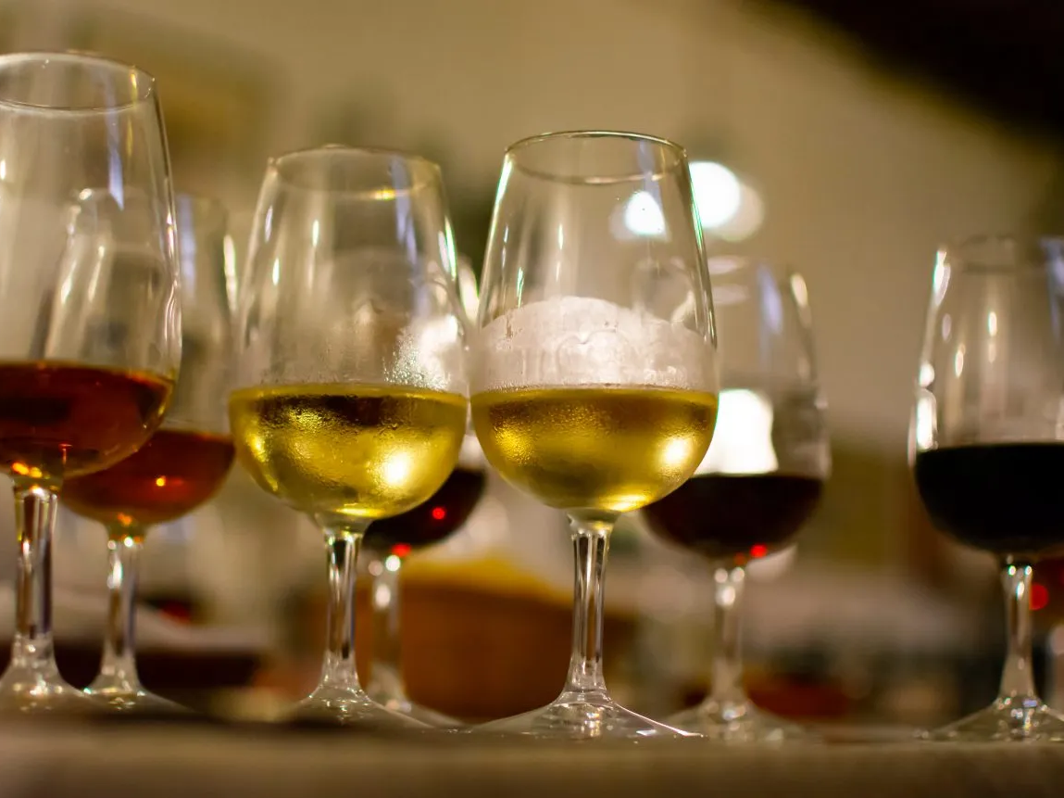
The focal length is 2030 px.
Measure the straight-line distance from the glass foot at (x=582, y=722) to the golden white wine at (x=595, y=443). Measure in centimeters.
8.5
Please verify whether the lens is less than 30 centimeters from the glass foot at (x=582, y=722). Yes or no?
No
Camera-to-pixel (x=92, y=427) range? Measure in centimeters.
56.0
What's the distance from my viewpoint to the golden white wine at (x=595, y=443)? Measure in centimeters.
56.0
